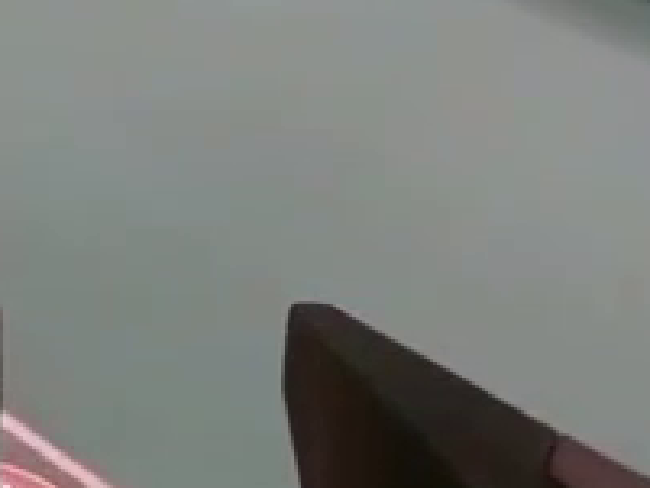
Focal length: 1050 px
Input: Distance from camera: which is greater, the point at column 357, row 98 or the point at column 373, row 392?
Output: the point at column 357, row 98
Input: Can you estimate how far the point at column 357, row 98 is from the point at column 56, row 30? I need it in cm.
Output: approx. 7.4 cm
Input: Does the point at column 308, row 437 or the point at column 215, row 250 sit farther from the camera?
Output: the point at column 215, row 250
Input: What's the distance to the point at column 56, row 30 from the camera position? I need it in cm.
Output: approx. 24.6 cm
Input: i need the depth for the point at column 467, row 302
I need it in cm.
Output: approx. 25.9 cm
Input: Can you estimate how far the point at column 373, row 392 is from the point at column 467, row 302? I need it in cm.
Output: approx. 17.3 cm
